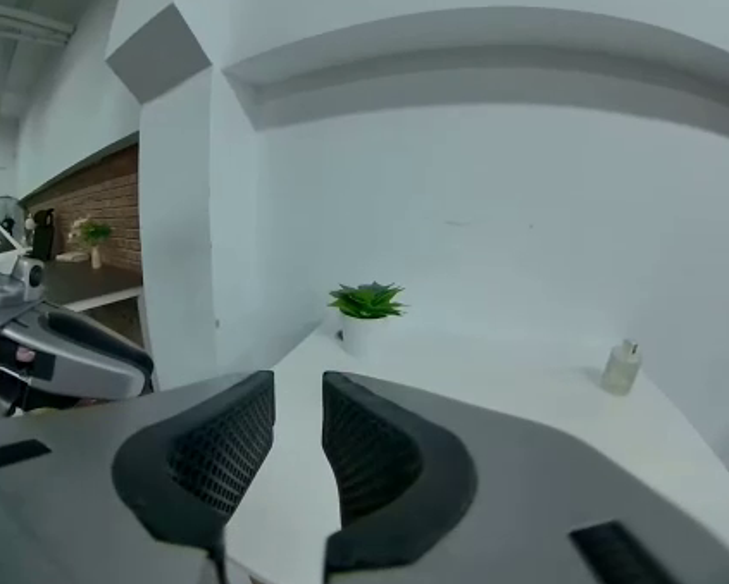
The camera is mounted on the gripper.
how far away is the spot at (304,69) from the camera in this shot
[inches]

22.5

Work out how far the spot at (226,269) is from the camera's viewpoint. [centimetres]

66.9

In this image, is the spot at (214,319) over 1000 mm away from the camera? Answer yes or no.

no

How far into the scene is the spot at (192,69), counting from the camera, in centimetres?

46.9

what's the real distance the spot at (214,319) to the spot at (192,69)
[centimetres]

75.3

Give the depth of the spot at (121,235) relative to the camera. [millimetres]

1058

